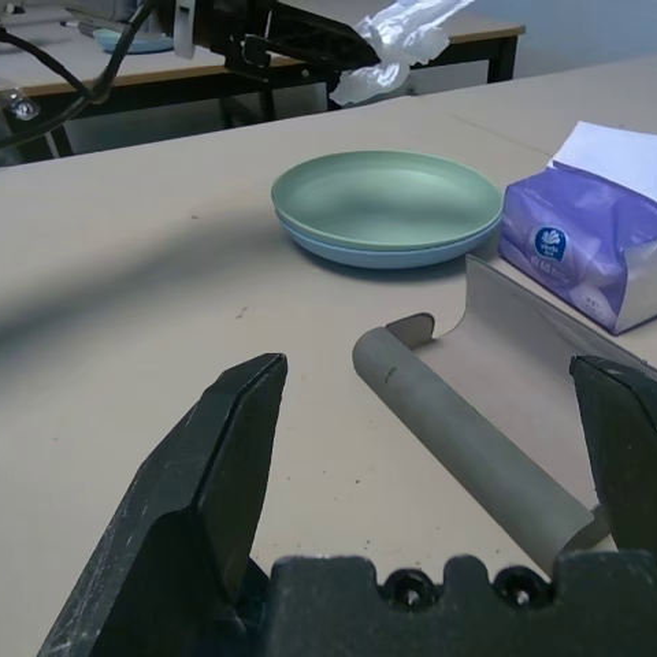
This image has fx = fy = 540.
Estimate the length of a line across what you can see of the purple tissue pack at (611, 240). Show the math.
Real span ≈ 8.7 cm
Endpoints: (592, 318), (624, 188)
Span in the image = √((624 - 592)² + (318 - 188)²) = 134 px
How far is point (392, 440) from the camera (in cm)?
26.7
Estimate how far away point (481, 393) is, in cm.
28.8
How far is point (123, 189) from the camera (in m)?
0.522
